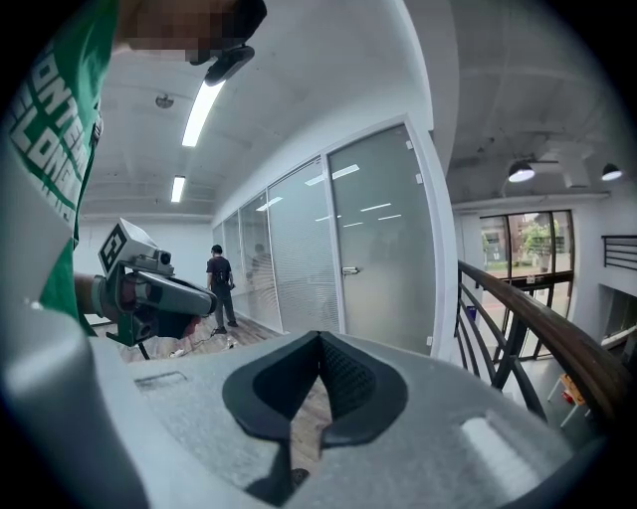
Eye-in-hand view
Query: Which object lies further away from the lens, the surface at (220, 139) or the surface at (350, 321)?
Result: The surface at (220, 139)
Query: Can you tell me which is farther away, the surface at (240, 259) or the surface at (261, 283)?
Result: The surface at (240, 259)
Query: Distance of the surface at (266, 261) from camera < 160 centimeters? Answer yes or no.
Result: No
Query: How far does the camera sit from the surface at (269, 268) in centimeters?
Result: 222 centimeters
